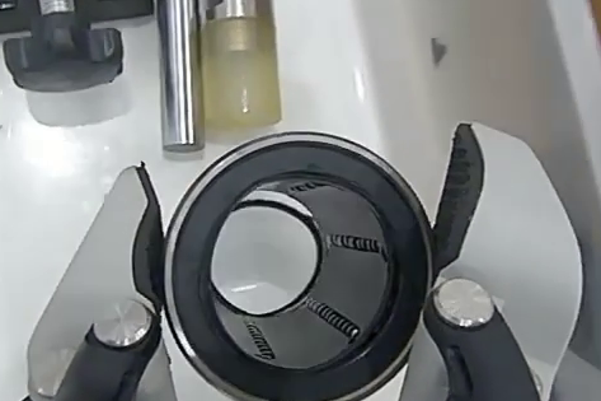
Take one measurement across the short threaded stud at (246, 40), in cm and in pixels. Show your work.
Actual span ≈ 2.4 cm
Endpoints: (201, 44), (274, 39)
Span in pixels = √((274 - 201)² + (44 - 39)²) = 73 px
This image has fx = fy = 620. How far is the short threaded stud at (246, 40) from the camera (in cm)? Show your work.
Depth = focal length · actual span / span in pixels = 620 · 2.4 / 73 = 20.4 cm
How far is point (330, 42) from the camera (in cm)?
22.0
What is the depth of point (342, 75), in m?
0.219
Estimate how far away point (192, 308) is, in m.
0.108
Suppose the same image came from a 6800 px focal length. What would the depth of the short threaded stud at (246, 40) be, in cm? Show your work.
Depth = focal length · actual span / span in pixels = 6800 · 2.4 / 73 = 223.6 cm
